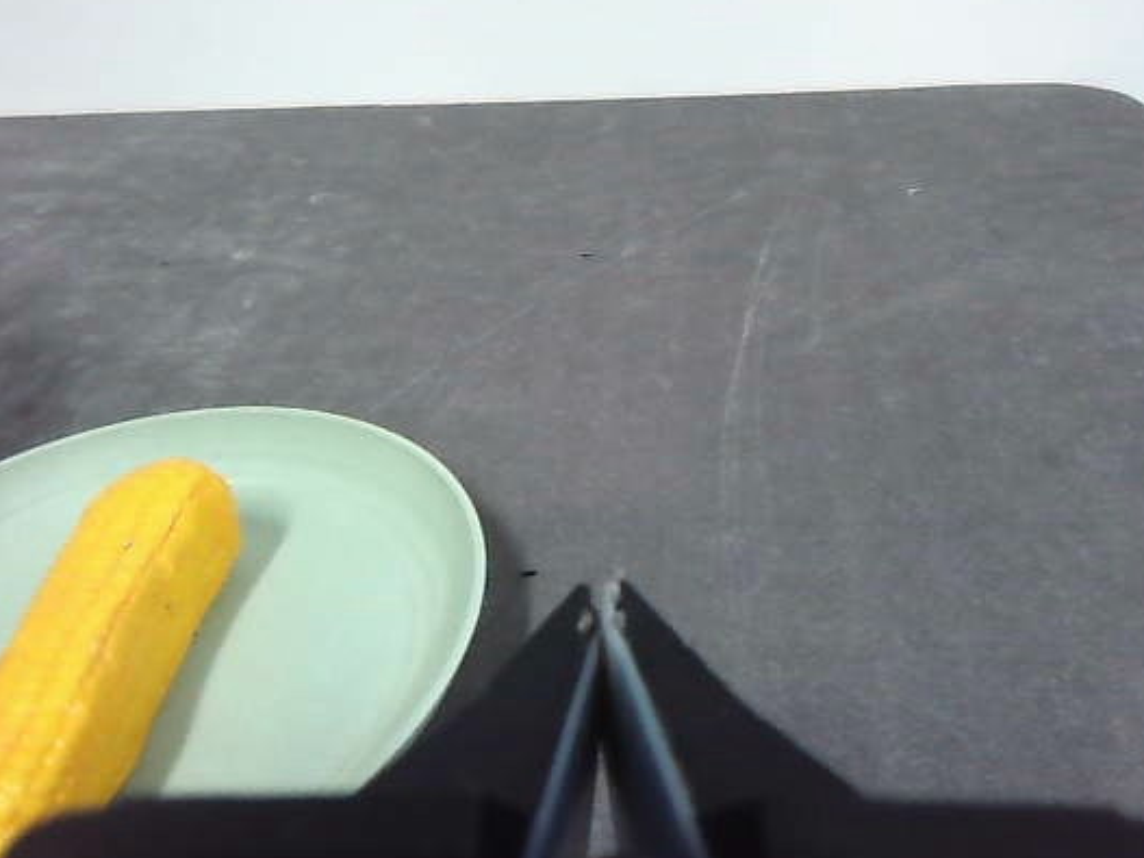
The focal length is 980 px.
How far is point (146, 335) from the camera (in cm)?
45.8
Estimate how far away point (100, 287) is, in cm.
50.4
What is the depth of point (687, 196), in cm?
57.1
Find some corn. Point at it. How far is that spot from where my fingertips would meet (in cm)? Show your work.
Where the fingertips would meet: pixel (602, 607), depth: about 13.4 cm
Corn: pixel (53, 737), depth: about 22.2 cm
Ahead = object depth - fingertip depth = 22.2 - 13.4 = 8.8 cm
Right of the fingertips: about -12.4 cm
Down from the fingertips: about 4.6 cm
Total distance = sqrt(ahead^2 + right^2 + down^2) = sqrt(8.8^2 + (-12.4)^2 + 4.6^2) = 15.9 cm
